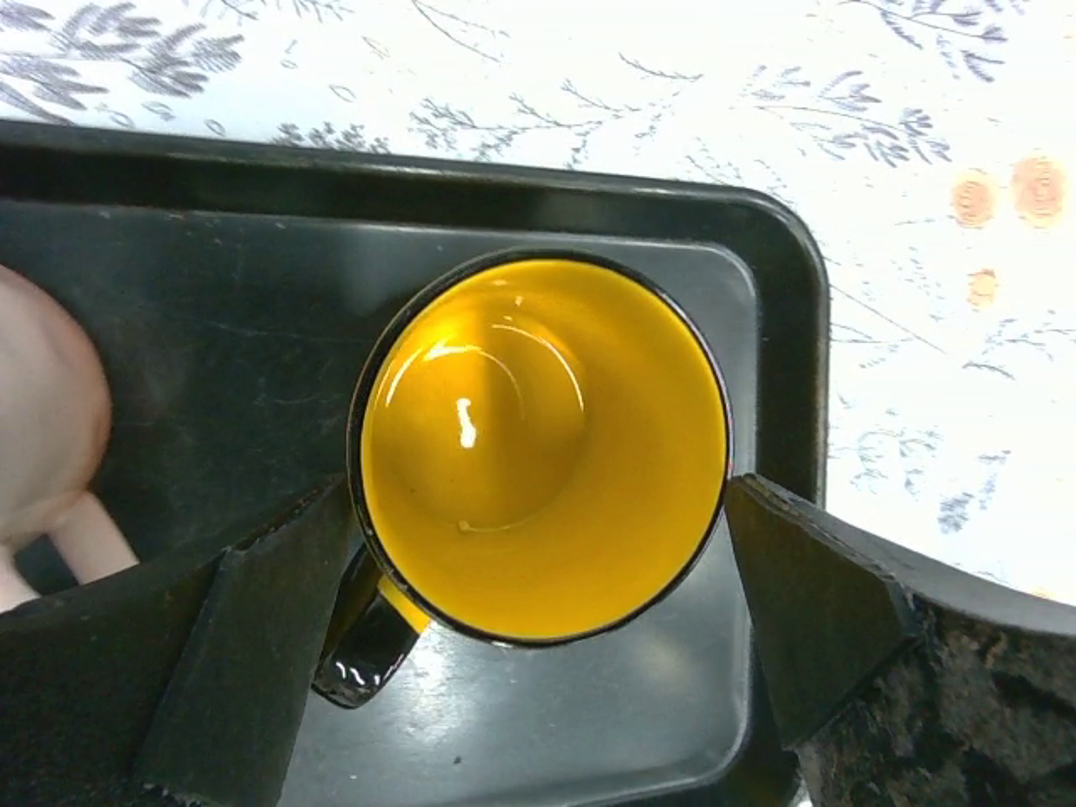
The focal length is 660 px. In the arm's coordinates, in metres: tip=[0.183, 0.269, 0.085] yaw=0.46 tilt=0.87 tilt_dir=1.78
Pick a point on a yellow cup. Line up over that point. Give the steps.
Yellow cup: pixel (545, 446)
Spot straight below the gripper: (500, 469)
Error right in the picture ~ 0.012 m
Error up in the picture ~ 0.006 m
Picture right, in the arm's axes = (cos(yaw), sin(yaw)) = (cos(0.46), sin(0.46)) = (0.896, 0.444)
Picture up, in the arm's axes = (-sin(yaw), cos(yaw)) = (-0.444, 0.896)
Move = error right * picture right + error up * picture up = 0.012 * (0.896, 0.444) + 0.006 * (-0.444, 0.896) = (0.008, 0.011) m
New position = tip + move = (0.183, 0.269) + (0.008, 0.011) = (0.191, 0.280) m
Length of the move = sqrt(0.008**2 + 0.011**2) = 0.014 m
Already lined up (within 0.02 m)? 0.014 < 0.02, so yes
